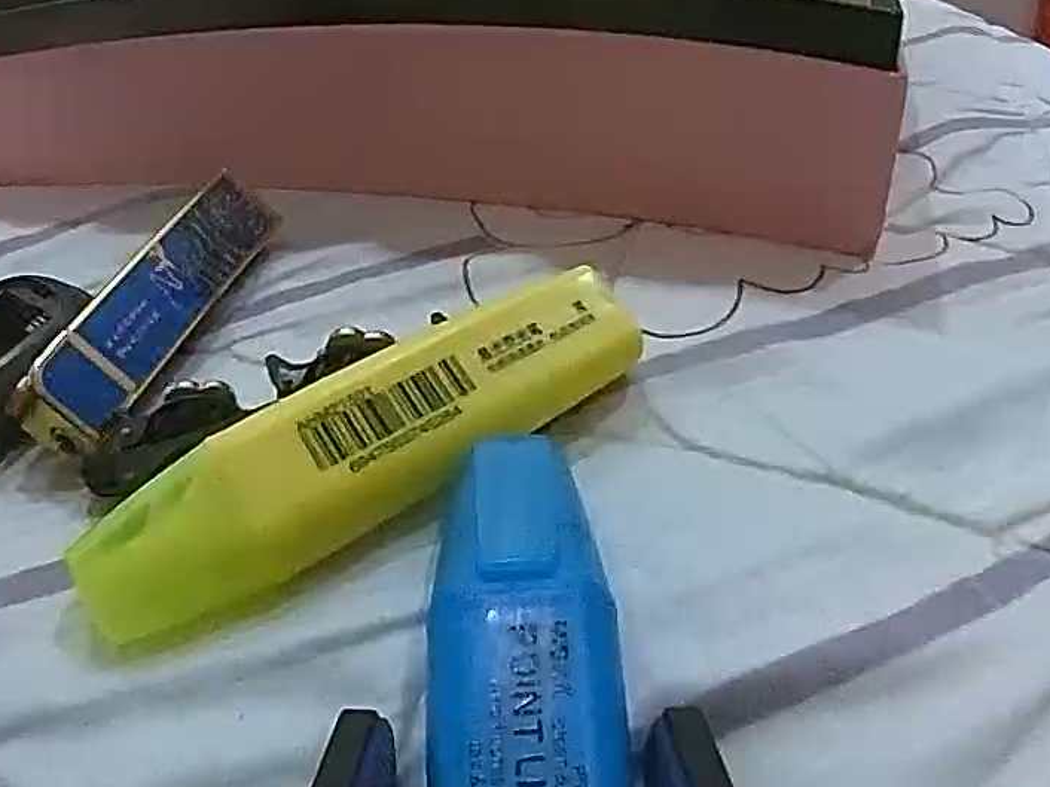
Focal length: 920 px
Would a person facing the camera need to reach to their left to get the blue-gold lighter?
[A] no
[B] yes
[A]
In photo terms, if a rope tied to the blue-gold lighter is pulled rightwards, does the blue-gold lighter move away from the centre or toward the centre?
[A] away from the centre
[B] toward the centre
[B]
